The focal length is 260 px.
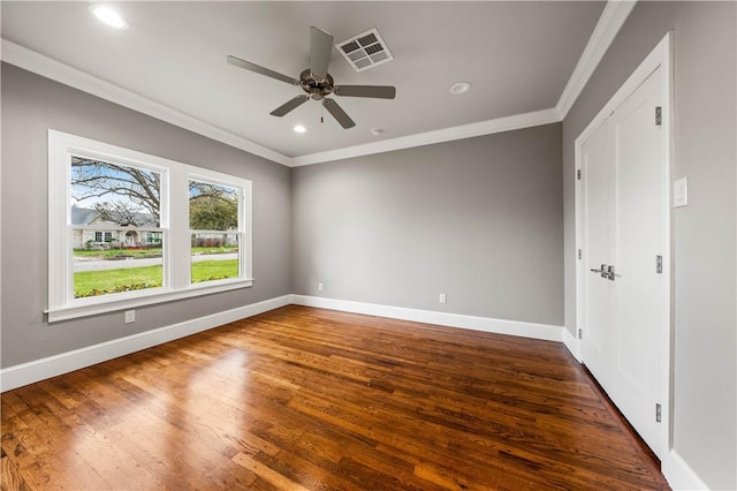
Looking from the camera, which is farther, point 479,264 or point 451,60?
point 479,264

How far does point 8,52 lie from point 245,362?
10.5 feet

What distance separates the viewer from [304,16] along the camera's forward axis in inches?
69.7

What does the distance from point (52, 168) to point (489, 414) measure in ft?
13.6

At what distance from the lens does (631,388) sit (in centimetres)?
166

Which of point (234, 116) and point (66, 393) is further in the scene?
point (234, 116)

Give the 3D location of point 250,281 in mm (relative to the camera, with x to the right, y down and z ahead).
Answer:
(-1902, 585, 4125)

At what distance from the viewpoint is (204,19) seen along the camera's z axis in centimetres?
180

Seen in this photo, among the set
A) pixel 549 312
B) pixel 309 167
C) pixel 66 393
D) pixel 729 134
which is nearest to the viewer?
pixel 729 134

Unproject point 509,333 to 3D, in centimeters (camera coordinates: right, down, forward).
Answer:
(181, 113, 328)

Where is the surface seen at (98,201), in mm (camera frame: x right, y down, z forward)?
(-2814, -462, 2668)

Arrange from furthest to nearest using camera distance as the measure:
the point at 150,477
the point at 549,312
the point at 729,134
the point at 549,312
the point at 150,477
the point at 729,134

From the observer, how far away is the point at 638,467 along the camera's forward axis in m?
1.35

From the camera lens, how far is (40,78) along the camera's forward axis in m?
2.21

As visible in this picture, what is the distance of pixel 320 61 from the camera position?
1888mm

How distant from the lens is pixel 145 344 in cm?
288

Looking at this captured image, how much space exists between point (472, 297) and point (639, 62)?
2.67 m

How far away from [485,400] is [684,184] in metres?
1.73

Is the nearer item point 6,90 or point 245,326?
point 6,90

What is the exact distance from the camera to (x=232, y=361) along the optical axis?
2576 mm

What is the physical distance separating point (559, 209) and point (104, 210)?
506 centimetres

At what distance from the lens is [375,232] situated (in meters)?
4.16

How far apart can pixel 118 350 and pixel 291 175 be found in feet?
11.5
